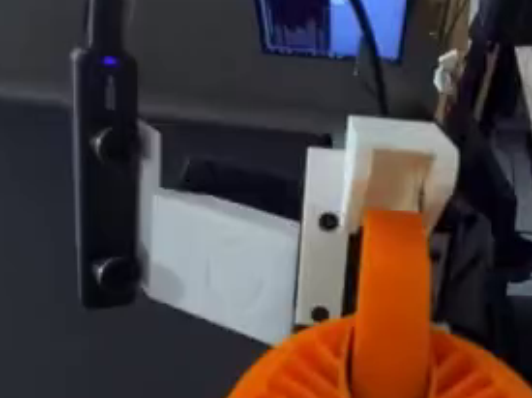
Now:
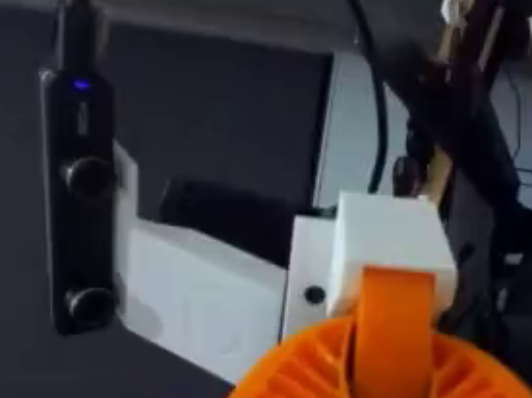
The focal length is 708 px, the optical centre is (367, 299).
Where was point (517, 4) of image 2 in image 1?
[505, 35]
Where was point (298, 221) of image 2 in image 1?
[311, 153]
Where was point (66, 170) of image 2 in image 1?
[95, 141]
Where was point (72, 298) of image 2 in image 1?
[98, 267]
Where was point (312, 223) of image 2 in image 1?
[324, 154]
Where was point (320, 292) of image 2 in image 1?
[332, 218]
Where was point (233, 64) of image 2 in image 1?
[237, 149]
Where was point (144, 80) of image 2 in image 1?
hidden
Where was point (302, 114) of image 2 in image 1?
hidden
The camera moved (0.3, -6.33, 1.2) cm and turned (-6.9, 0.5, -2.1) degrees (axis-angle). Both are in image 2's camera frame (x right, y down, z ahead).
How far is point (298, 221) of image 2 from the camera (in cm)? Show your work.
Match in image 1: (311, 153)
Lens distortion: small
Without the rotation = (311, 153) rotated by (6.9, -0.5, 2.1) degrees = (310, 59)
Shift in y = 59 - 221 = -162 px
Pixels from centre = 59 - 299 = -240 px
Depth = (focal length * move down - pixels from centre * move ahead) / shift = (708 * (-6.33) - (-240) * 1.2) / (-162) = (-4481.64 - (-288)) / (-162) = -4193.64 / (-162) = 25.9 cm
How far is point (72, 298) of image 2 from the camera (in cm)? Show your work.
Match in image 1: (98, 267)
Lens distortion: small
Without the rotation = (98, 267) rotated by (6.9, -0.5, 2.1) degrees = (90, 170)
Shift in y = 170 - 298 = -128 px
Pixels from centre = 170 - 299 = -129 px
Depth = (focal length * move down - pixels from centre * move ahead) / shift = (708 * (-6.33) - (-129) * 1.2) / (-128) = (-4481.64 - (-154.8)) / (-128) = -4326.84 / (-128) = 33.8 cm
